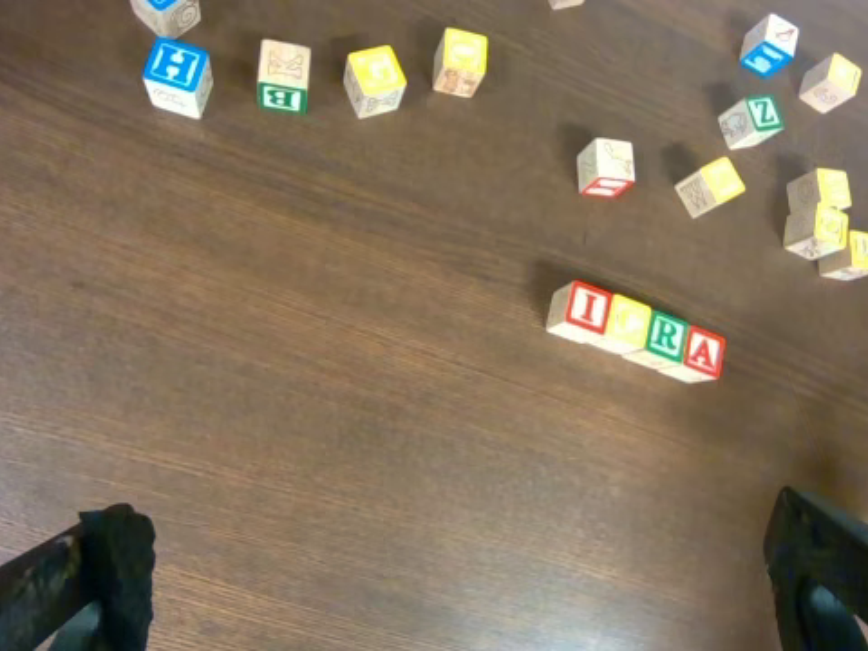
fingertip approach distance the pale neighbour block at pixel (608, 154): 358 millimeters.
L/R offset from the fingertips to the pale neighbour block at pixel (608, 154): 118 millimeters right.
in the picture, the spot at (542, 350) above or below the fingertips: Above.
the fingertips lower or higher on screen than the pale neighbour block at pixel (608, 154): Lower.
